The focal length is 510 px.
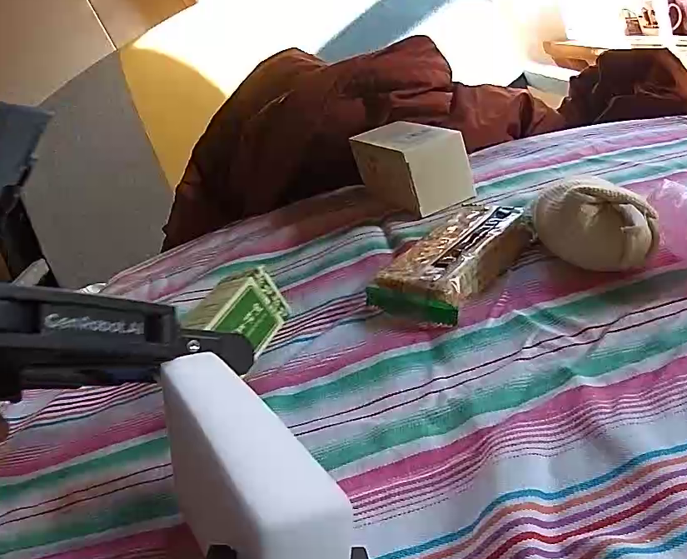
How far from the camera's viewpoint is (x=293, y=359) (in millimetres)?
241

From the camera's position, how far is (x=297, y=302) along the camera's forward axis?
296 mm

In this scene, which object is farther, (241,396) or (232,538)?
(241,396)

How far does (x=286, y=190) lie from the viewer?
1.497 feet

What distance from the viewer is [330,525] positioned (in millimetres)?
88

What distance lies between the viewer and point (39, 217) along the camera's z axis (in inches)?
39.76

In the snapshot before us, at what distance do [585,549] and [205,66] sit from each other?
3.290ft

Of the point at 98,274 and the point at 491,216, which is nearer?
the point at 491,216

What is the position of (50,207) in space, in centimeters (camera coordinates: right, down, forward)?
(-63.0, -19.6, 100.4)

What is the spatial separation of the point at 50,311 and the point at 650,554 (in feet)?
0.546

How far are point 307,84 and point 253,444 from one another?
360mm

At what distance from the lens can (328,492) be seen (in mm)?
93

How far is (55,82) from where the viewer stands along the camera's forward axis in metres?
1.123

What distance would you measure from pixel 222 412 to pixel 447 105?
0.392m

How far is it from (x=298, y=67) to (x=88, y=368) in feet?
1.422

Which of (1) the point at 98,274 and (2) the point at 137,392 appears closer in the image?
(2) the point at 137,392

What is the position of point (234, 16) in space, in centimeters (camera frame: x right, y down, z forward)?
(-18.9, -53.4, 90.3)

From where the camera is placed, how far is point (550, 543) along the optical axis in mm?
114

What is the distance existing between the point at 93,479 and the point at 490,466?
0.174 m

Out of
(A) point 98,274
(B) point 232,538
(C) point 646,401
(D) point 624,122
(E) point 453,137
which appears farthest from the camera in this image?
(A) point 98,274

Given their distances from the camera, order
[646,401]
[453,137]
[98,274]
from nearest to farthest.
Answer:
[646,401]
[453,137]
[98,274]

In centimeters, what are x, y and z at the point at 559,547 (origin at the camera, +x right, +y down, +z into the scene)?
(5.9, 6.5, 11.2)

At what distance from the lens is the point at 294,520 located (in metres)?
0.086
